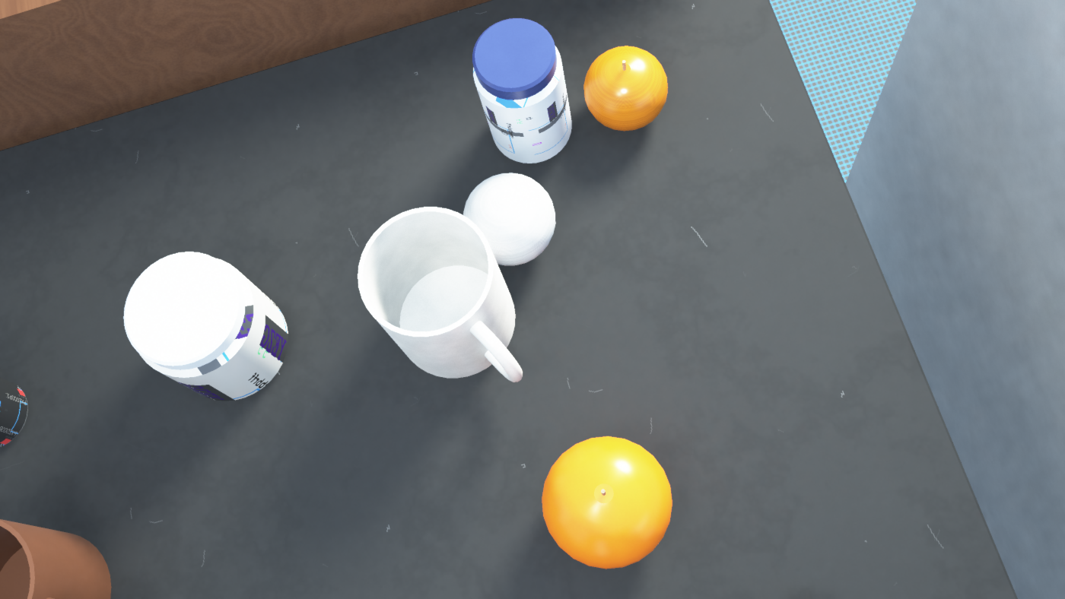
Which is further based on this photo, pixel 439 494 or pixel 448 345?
pixel 439 494

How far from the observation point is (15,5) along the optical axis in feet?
2.51

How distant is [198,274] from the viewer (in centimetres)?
71.5

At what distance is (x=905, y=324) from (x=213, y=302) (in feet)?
3.31

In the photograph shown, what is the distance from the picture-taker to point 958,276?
46.79 inches

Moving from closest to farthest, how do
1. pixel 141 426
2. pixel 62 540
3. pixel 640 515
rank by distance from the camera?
pixel 640 515 → pixel 62 540 → pixel 141 426

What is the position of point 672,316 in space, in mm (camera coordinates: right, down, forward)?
(100, 12, 769)

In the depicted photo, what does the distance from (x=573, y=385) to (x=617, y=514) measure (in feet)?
0.42

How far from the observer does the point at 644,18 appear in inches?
33.37

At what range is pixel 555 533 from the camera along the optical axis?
0.68 meters

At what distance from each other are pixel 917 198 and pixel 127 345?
883 millimetres

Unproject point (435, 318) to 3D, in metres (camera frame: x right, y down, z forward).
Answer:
(-0.071, 0.014, 0.785)

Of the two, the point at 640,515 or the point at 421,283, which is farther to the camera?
the point at 421,283

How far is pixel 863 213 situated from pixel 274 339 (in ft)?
3.13

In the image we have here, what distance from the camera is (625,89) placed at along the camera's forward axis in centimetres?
76.9

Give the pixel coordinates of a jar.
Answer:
(205, 326)

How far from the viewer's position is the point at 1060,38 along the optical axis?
836 mm

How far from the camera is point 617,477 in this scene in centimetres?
66.1
